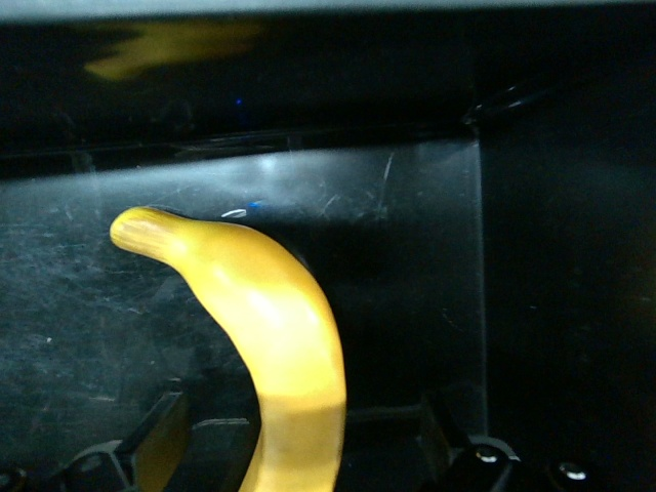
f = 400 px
Query: What depth would a depth sensor at the camera report for the spot at (375,288)?
Result: 18.0 cm.
Query: Would you say the tray floor located at (410,256) is behind the banana located at (262,329), depth-wise, from the camera's view?
Result: Yes.
Query: Tell me: the spot at (388,439) or the spot at (426,402), which is nearer the camera?
Result: The spot at (426,402).
Query: When you look at this picture and think about how far things are from the camera, which would you say is nearer, the spot at (188,224) or the spot at (238,463)?
Result: The spot at (188,224).
